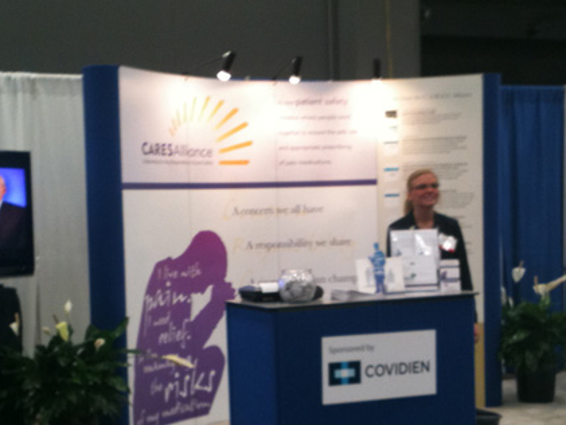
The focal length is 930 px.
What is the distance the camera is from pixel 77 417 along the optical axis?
16.0ft

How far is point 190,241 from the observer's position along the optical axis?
5766mm

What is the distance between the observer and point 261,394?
153 inches

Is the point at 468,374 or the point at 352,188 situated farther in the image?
the point at 352,188

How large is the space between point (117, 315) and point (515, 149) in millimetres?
3651

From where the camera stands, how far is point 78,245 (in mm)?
5970

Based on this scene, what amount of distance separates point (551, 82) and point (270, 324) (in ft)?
21.0

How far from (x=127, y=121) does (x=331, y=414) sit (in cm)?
229

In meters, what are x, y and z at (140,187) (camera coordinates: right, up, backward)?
(-0.83, 0.14, -5.42)

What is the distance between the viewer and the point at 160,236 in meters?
5.56

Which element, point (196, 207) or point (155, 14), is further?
point (155, 14)

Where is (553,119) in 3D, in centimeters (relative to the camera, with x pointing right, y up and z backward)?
(214, 74, -745)

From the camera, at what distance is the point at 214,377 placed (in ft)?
19.6

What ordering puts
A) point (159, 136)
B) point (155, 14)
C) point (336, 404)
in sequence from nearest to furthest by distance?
1. point (336, 404)
2. point (159, 136)
3. point (155, 14)

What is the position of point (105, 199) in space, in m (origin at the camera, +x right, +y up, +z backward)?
(-1.01, 0.07, -5.26)

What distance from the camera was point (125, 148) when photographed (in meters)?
5.32

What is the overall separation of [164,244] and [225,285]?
0.58 m

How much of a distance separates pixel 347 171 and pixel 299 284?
2.57 m

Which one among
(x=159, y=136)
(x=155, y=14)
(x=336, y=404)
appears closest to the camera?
(x=336, y=404)

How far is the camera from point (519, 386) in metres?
6.44

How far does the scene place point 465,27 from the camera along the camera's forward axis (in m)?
8.82

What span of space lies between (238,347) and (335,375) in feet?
1.61

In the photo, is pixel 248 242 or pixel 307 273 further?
pixel 248 242
